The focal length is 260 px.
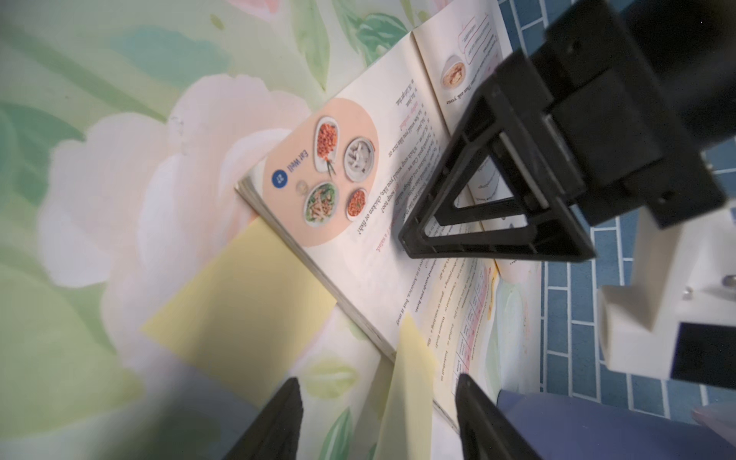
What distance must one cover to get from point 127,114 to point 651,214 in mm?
182

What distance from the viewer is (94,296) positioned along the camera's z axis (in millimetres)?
71

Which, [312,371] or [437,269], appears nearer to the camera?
[312,371]

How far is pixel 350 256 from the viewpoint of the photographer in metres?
0.133

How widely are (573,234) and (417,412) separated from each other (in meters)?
0.134

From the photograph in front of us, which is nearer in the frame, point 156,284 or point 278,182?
point 156,284

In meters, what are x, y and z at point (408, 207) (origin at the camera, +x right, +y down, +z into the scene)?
(0.025, -0.018, 0.172)

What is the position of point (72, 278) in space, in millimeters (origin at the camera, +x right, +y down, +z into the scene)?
(-79, 10, 68)

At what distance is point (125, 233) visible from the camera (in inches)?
3.00

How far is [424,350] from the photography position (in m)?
0.177

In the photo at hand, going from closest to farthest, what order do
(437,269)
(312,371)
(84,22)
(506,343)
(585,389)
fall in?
(84,22) < (312,371) < (437,269) < (506,343) < (585,389)

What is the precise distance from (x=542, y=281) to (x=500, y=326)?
1.159 ft

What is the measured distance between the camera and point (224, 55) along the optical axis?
0.099 metres

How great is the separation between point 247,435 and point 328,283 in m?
0.064

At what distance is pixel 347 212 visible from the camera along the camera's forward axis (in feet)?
0.436

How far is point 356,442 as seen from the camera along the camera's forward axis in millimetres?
138

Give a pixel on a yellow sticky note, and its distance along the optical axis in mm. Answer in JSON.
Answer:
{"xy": [410, 378], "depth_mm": 164}

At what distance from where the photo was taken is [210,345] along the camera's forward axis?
9.0cm
